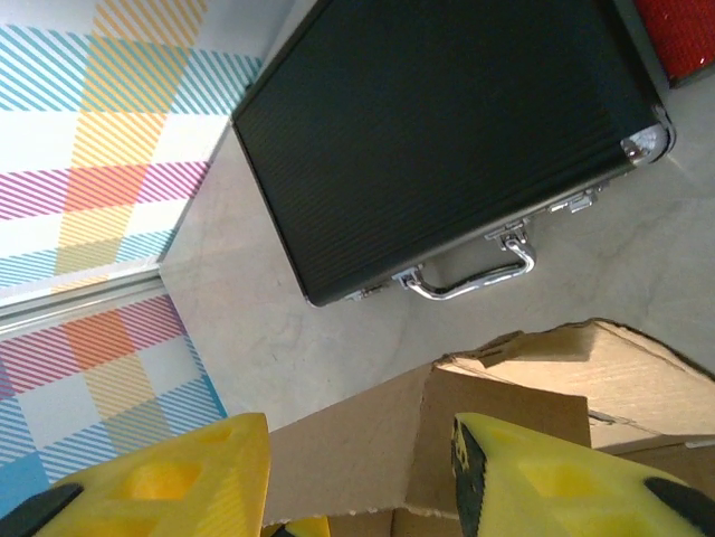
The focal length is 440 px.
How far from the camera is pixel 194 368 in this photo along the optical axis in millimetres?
810

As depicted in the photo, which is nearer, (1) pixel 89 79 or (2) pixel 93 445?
(1) pixel 89 79

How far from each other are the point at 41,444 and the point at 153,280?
0.308 meters

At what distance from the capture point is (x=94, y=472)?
0.068 meters

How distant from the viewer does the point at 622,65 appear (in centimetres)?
20.4

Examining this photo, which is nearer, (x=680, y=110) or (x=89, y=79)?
(x=680, y=110)

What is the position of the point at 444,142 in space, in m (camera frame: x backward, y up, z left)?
(-0.272, 0.079, -0.057)

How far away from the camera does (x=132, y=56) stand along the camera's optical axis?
38.9 cm

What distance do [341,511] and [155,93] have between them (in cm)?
45.2

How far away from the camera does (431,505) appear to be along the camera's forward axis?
94 millimetres

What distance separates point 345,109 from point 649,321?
0.814 feet

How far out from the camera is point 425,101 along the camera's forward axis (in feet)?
0.898

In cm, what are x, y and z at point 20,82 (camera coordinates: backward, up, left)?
(-35.8, 15.4, 27.3)

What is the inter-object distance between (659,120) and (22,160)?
1.722 ft

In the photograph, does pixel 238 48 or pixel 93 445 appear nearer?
pixel 238 48

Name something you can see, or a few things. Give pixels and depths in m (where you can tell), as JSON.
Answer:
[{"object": "box", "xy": [503, 414]}, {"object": "case", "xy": [436, 134], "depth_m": 0.274}]

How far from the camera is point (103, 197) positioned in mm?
548

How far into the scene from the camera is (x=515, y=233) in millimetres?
291
